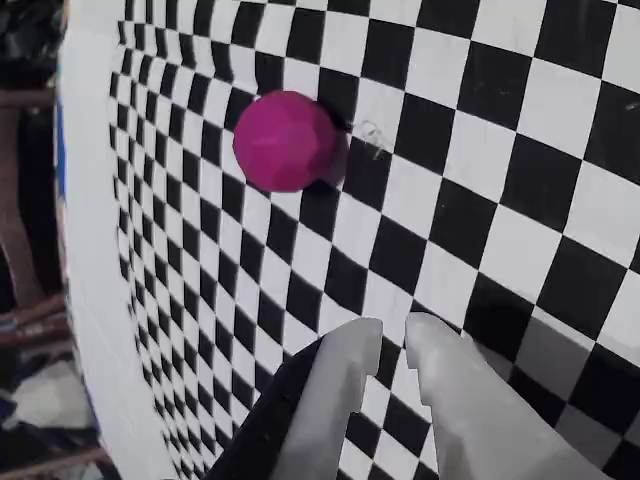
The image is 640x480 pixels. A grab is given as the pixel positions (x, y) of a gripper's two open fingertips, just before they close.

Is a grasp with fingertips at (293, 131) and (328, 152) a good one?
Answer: No

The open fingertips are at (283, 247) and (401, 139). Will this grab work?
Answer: No

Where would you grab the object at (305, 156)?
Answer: [[304, 60], [317, 221]]

